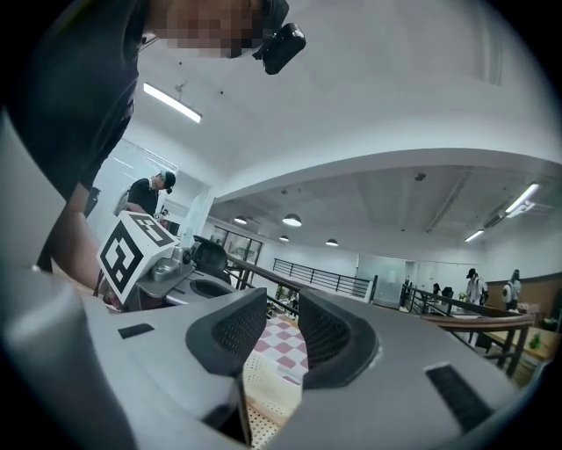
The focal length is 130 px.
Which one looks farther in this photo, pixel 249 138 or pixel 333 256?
pixel 333 256

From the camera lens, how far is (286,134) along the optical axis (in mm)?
1998

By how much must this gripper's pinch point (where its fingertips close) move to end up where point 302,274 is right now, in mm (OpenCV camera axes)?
(1124, 2647, 6700)

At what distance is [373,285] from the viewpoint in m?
4.714

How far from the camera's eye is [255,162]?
7.760 ft

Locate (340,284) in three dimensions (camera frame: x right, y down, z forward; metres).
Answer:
(2.824, 2.900, 5.791)

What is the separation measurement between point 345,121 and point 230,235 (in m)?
6.499

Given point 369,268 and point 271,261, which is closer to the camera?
point 369,268

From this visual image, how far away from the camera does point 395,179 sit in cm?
255.4

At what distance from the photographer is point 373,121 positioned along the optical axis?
100.4cm

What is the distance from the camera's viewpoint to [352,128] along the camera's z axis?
1.156 meters

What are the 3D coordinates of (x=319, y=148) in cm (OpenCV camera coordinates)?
(42.7, -85.4, 136.6)

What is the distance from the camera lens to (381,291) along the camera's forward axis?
16.072 feet

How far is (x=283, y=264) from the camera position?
7.570 m

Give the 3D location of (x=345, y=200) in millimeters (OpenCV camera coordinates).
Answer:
(2113, -771, 4118)

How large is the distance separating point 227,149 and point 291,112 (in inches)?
81.21

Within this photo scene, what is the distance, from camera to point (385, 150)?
33.46 inches

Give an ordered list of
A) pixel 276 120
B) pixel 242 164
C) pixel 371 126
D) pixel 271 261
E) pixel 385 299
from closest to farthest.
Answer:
pixel 371 126 → pixel 276 120 → pixel 242 164 → pixel 385 299 → pixel 271 261

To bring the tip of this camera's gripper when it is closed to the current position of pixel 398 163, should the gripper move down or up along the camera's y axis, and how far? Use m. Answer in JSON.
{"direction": "up", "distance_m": 0.579}

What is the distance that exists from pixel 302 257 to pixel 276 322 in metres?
6.581

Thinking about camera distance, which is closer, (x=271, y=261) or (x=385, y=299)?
(x=385, y=299)

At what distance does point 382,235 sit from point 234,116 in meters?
6.525

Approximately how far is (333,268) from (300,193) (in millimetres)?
4038

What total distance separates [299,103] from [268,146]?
979 mm

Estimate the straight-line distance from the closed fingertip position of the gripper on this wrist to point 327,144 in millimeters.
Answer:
1614

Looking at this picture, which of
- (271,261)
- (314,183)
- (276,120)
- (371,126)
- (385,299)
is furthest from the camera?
(271,261)

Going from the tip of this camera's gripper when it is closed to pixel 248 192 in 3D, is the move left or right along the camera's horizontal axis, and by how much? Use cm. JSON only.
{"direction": "left", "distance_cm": 60.9}
